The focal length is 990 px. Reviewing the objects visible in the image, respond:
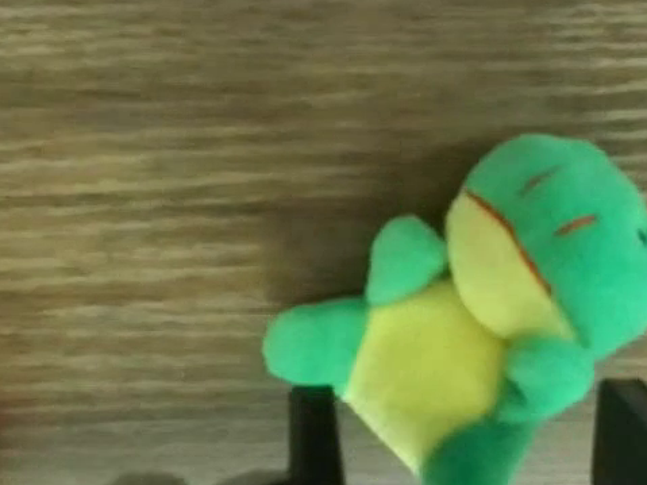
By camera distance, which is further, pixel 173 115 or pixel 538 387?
pixel 173 115

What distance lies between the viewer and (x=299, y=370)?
173mm

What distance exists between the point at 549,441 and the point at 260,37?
0.08 meters

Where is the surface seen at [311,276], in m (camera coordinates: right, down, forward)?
(-0.002, 0.007, 0.188)

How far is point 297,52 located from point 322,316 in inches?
1.80

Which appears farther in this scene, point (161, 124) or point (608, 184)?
point (161, 124)

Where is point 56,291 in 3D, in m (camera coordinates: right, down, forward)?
(-0.051, 0.009, 0.187)

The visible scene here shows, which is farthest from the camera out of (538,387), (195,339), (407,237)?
(195,339)

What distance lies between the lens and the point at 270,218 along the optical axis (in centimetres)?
18.4

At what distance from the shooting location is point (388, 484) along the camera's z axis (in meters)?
0.20

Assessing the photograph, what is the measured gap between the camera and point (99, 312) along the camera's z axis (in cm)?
18.9

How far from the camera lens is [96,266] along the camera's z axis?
0.19 meters

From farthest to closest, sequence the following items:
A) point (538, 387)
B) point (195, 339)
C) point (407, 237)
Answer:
point (195, 339) > point (407, 237) > point (538, 387)

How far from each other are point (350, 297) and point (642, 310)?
0.166 ft

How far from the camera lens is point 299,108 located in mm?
177

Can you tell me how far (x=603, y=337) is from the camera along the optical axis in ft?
0.50

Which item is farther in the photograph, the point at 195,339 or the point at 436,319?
the point at 195,339

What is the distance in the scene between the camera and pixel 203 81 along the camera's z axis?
17.5 cm

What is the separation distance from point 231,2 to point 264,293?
0.05 m

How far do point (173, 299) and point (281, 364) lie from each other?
1.11 inches

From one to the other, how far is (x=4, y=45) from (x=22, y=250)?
0.122 feet

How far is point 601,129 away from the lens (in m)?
0.18

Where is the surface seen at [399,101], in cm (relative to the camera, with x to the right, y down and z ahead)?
(1.3, -2.4, 17.8)
